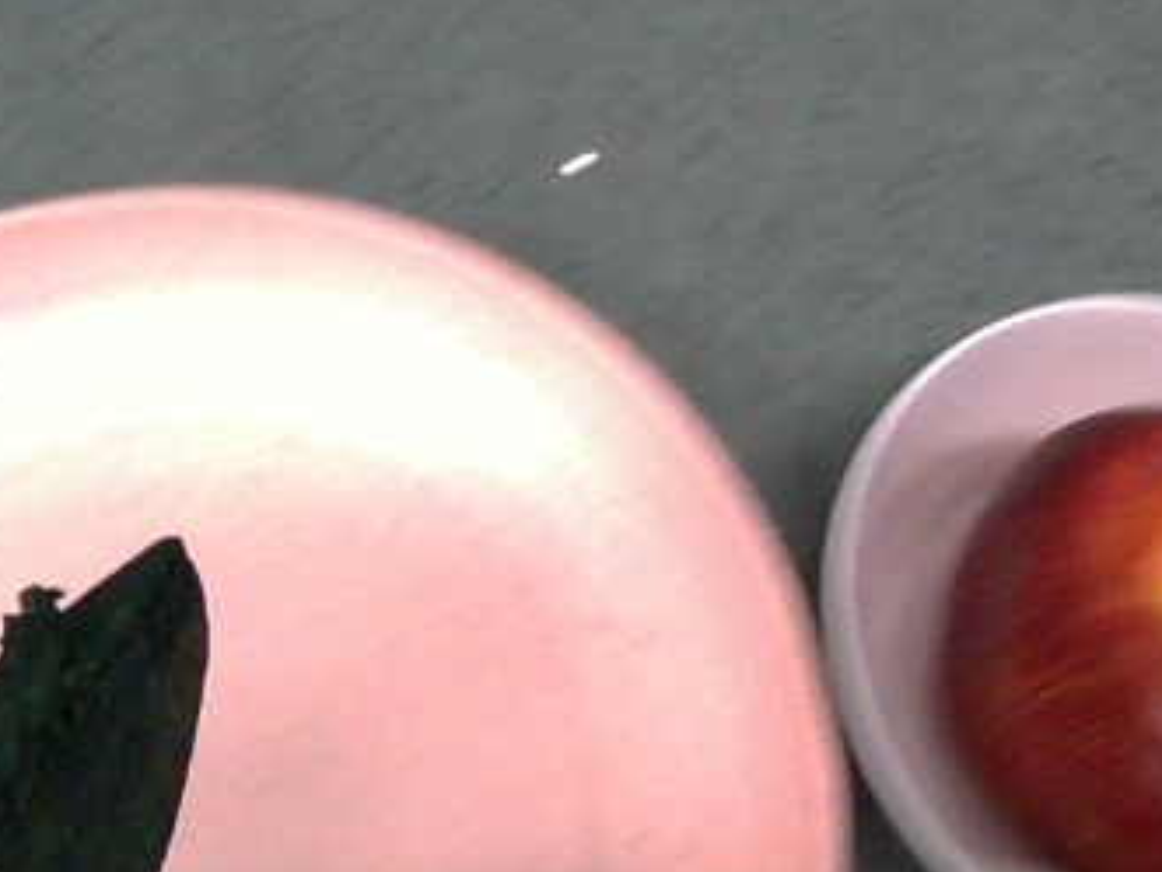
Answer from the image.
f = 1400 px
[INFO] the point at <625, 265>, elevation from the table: 0.000 m
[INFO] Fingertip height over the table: 0.157 m
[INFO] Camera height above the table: 0.253 m
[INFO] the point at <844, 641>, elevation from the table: 0.044 m
